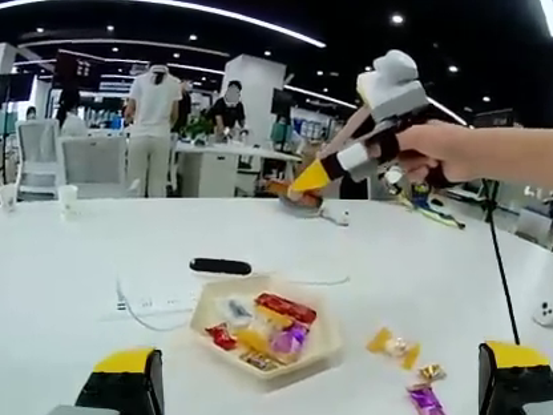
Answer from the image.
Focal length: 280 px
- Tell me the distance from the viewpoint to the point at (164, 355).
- Approximately 29.4 centimetres
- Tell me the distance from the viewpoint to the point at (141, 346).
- Approximately 29.9 centimetres
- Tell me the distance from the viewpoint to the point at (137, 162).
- Approximately 207.6 centimetres
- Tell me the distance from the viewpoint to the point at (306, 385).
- Approximately 28.4 centimetres
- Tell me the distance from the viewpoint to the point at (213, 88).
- Approximately 624.3 centimetres
